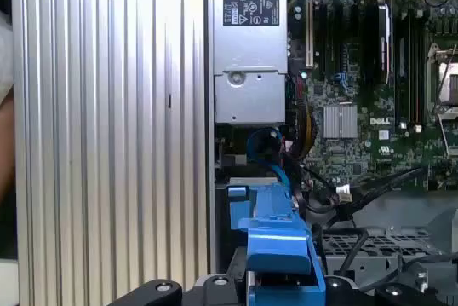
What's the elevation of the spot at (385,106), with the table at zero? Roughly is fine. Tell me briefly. It's 0.02 m up.
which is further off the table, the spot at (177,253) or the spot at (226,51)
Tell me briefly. The spot at (226,51) is higher.
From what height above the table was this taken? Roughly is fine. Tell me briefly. The camera is at 0.46 m.
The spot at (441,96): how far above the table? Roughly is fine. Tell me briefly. Its height is 0.02 m.
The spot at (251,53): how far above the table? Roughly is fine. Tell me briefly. It's 0.16 m up.
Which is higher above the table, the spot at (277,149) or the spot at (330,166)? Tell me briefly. The spot at (277,149) is higher.
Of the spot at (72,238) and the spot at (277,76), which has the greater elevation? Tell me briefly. The spot at (277,76) is higher.
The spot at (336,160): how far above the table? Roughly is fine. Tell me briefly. It's 0.02 m up.
